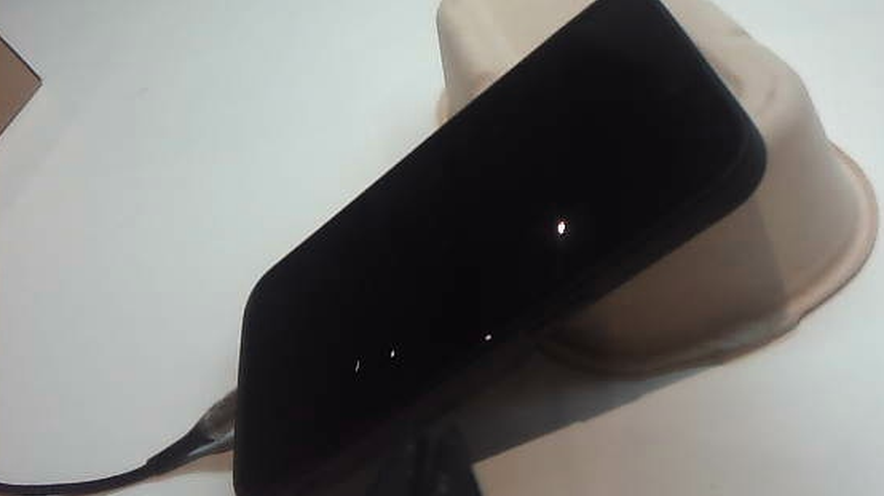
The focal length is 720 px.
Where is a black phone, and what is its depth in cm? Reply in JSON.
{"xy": [611, 145], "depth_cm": 17.3}
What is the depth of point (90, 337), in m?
0.29
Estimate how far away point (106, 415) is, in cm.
25.7
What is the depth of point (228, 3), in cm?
48.9
